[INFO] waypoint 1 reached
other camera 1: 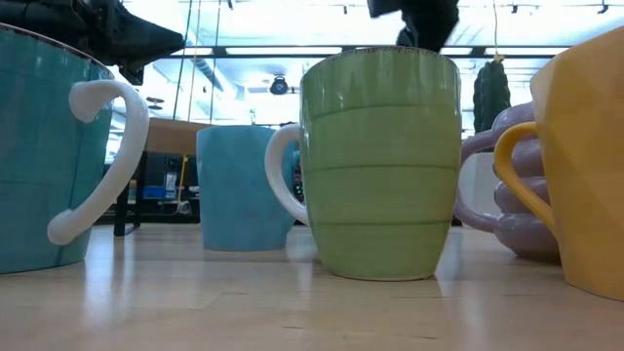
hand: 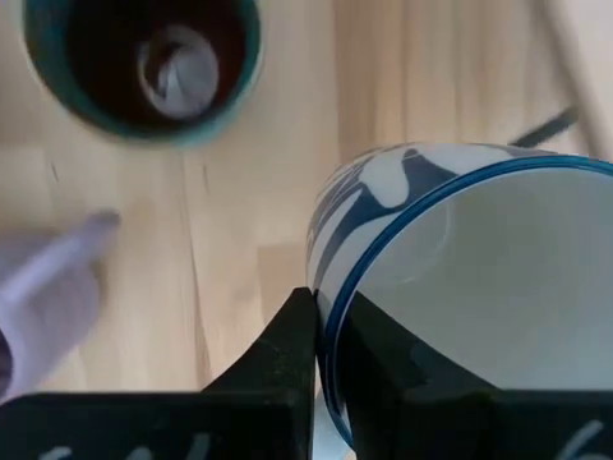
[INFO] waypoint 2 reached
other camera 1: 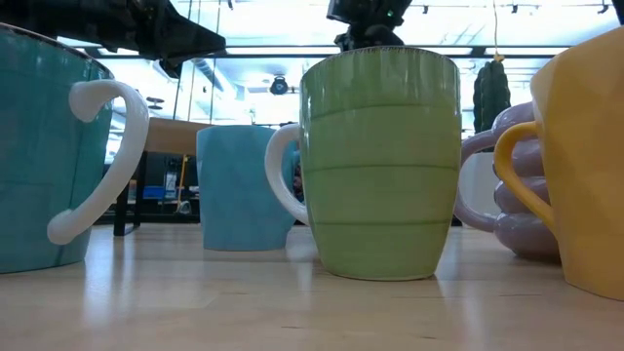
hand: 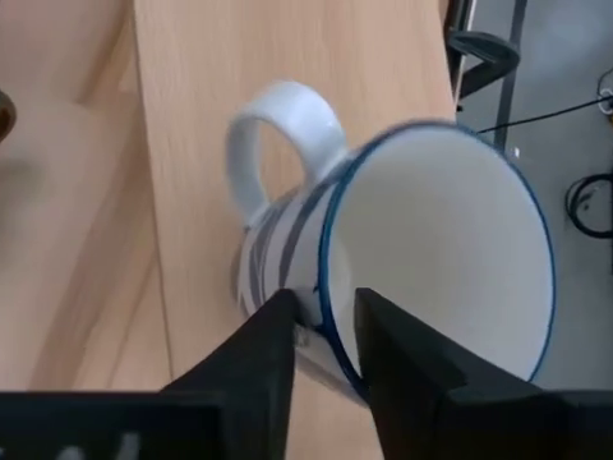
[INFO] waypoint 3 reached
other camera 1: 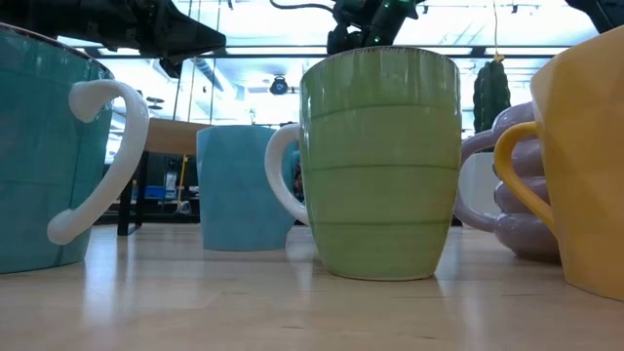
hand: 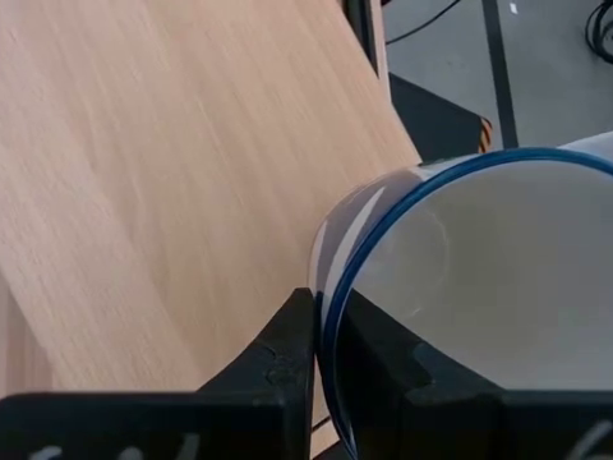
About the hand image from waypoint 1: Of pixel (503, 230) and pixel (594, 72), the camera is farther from pixel (594, 72).
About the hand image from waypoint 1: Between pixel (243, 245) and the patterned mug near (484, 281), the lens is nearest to the patterned mug near (484, 281).
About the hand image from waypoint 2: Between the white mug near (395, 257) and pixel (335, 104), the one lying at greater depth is pixel (335, 104).
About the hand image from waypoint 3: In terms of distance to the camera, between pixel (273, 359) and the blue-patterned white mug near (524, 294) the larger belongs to the blue-patterned white mug near (524, 294).
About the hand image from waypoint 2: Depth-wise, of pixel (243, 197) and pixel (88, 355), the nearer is pixel (243, 197).
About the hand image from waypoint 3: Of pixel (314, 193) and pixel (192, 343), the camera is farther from pixel (314, 193).
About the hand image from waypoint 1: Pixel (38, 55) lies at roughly 16.4 cm from the camera.
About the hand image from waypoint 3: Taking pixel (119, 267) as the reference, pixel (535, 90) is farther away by 139.7 cm.
